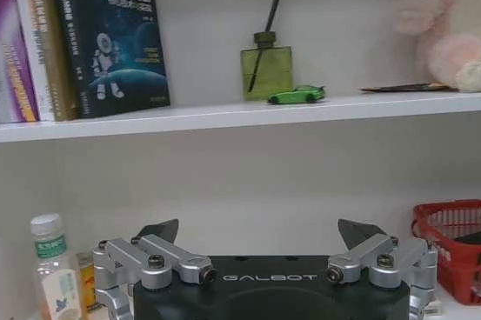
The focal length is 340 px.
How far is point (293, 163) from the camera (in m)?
0.675
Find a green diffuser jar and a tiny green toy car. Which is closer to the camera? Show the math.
Green diffuser jar: pixel (266, 71), depth ~ 60.6 cm
Tiny green toy car: pixel (297, 94), depth ~ 46.6 cm
Compare the depths: 46.6 < 60.6
Closer to the camera: tiny green toy car
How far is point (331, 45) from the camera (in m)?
0.630
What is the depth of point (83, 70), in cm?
47.0
